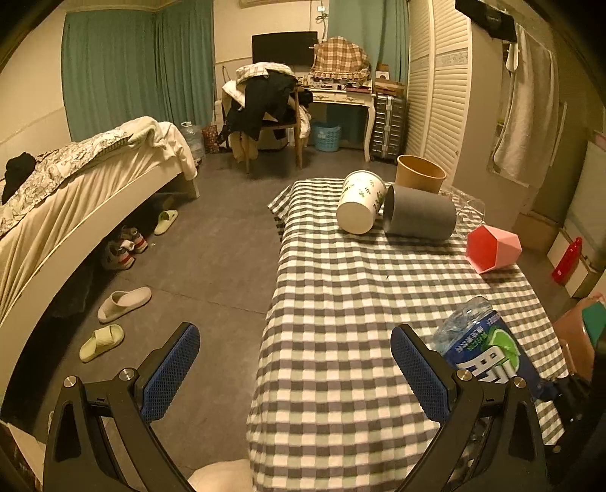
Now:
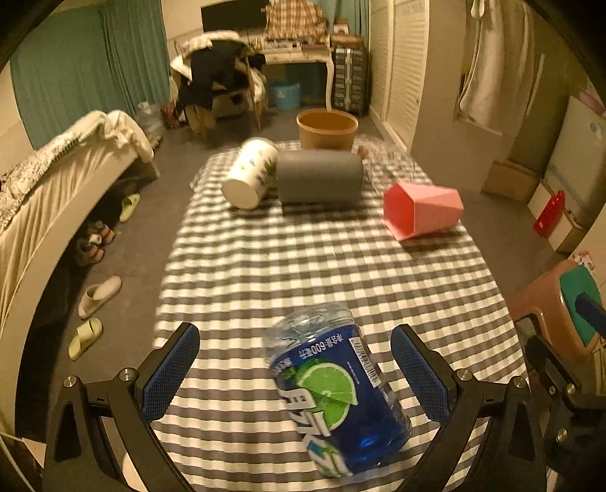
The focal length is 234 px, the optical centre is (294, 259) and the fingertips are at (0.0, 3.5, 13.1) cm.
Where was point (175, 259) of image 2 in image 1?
[291, 270]
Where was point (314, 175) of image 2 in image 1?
[423, 211]
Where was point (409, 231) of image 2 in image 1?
[489, 266]
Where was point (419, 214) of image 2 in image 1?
[499, 252]
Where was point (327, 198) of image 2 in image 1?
[421, 233]
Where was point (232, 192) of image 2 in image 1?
[350, 215]
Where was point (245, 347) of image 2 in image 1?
[386, 356]
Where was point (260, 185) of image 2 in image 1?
[375, 212]
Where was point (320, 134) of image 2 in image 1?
[421, 176]
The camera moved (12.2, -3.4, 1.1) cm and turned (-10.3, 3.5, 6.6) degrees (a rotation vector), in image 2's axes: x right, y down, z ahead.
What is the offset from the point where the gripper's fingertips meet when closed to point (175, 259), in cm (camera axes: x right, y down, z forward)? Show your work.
Same point in image 1: (291, 270)
Lens distortion: too large to triangulate
Depth ≈ 25.7 cm
Right of the camera ≈ -14.4 cm
Down from the camera ≈ 0.0 cm
Offset = (right, down, depth) - fingertips = (-14.4, 0.0, 25.7) - (0.0, 3.5, 13.1) = (-14.4, -3.5, 12.6) cm
Between the fingers? no
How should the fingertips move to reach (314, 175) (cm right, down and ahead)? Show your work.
Same point in image 1: (423, 211)
Lens distortion: too large to triangulate
Depth ≈ 25.4 cm
Right of the camera ≈ 2.3 cm
Down from the camera ≈ -9.6 cm
Offset = (right, down, depth) - fingertips = (2.3, -9.6, 25.4) - (0.0, 3.5, 13.1) = (2.3, -13.1, 12.3) cm
Between the fingers? no
